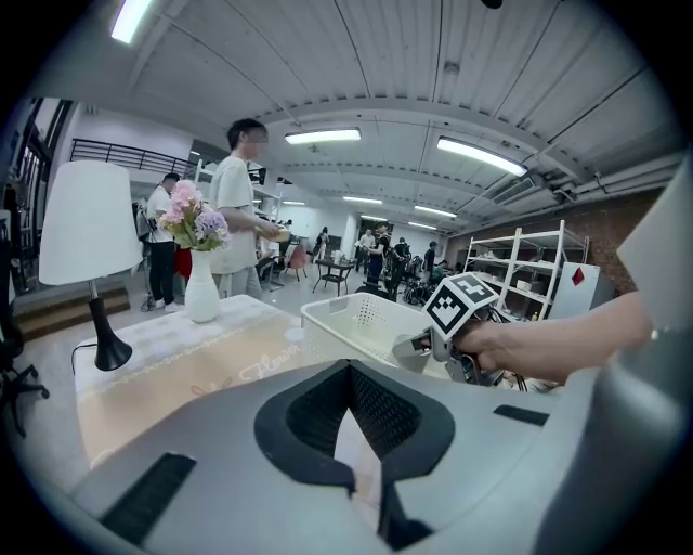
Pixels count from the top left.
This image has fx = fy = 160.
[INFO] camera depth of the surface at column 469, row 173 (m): 2.30
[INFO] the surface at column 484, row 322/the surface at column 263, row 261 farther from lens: surface at column 263, row 261
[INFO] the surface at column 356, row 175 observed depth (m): 3.37
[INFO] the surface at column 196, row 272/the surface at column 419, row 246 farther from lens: surface at column 419, row 246
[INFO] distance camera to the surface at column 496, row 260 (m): 2.43
